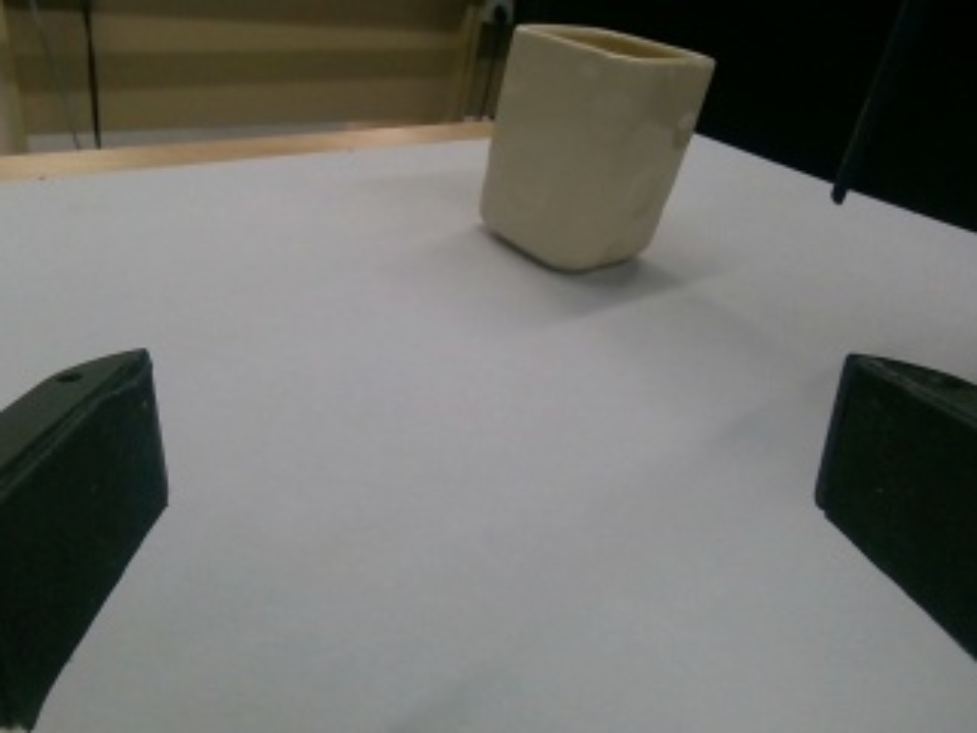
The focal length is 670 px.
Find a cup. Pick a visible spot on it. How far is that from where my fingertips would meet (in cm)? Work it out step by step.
Where the fingertips would meet: at (480, 378), depth: about 11.2 cm
Cup: at (593, 145), depth: about 31.0 cm
Ahead = object depth - fingertip depth = 31.0 - 11.2 = 19.8 cm
Right of the fingertips: about 7.1 cm
Down from the fingertips: about -10.6 cm
Straight-line distance = sqrt(ahead^2 + right^2 + down^2) = sqrt(19.8^2 + 7.1^2 + (-10.6)^2) = 23.6 cm
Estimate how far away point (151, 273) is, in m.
0.293
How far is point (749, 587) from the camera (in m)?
0.198
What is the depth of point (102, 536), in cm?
7.6
